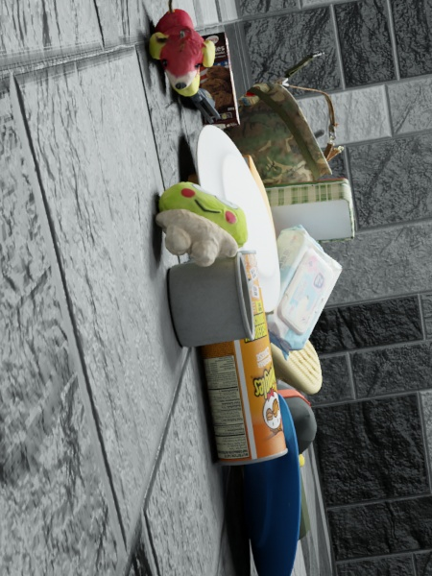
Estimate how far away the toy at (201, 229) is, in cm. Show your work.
Edge pixels: (156, 223), (247, 223)
True span across the line of sight ≈ 8.4 cm
Span in pixels = 247 − 156 = 91 px
Focal length ≈ 880 px
Distance = focal length × true span ÷ span in pixels = 880 × 8.4 ÷ 91 = 81.2 cm
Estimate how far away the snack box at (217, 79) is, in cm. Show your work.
Edge pixels: (210, 33), (225, 127)
True span across the line of sight ≈ 14.3 cm
Span in pixels = √((225 − 210)² + (127 − 33)²) = 95 px
Distance = focal length × true span ÷ span in pixels = 880 × 14.3 ÷ 95 = 132.5 cm
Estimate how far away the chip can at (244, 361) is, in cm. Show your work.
Edge pixels: (239, 254), (271, 460)
True span across the line of sight ≈ 22.1 cm
Span in pixels = √((271 − 239)² + (460 − 254)²) = 208 px
Distance = focal length × true span ÷ span in pixels = 880 × 22.1 ÷ 208 = 93.5 cm
